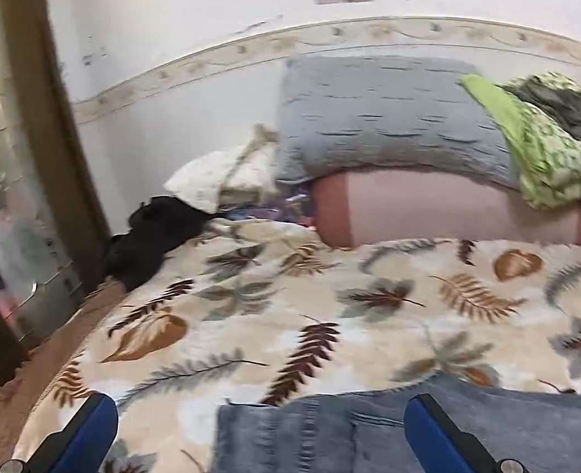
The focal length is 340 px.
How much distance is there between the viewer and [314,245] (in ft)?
2.671

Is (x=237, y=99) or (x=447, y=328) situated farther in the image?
(x=237, y=99)

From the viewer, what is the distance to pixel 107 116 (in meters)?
1.150

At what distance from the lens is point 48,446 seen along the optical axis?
0.059m

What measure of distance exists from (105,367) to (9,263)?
26.80 inches

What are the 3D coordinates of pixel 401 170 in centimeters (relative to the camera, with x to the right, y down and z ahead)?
(26.6, -16.4, 78.1)

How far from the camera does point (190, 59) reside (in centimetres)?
101.9

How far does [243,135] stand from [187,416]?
91.6 centimetres

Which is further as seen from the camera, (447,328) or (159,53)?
(159,53)

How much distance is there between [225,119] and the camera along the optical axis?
1081 millimetres

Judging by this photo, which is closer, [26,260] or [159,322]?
[159,322]

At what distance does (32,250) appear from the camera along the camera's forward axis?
35.36 inches

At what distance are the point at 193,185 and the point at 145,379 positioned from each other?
0.558 m

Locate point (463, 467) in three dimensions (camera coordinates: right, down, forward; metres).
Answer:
(0.046, 0.054, 0.062)

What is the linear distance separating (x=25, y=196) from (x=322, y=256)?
0.974m

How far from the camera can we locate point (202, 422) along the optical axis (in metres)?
0.362

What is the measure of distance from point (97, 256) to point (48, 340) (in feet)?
2.354

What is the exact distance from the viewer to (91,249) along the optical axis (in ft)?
3.828

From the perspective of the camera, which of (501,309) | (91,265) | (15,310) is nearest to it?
(501,309)

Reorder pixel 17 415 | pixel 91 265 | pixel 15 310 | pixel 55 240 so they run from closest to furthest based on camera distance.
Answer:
1. pixel 17 415
2. pixel 15 310
3. pixel 55 240
4. pixel 91 265

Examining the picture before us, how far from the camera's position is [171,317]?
0.553 metres

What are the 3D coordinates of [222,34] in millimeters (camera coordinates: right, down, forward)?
(-202, -681, 965)

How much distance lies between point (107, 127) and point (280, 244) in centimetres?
92.0
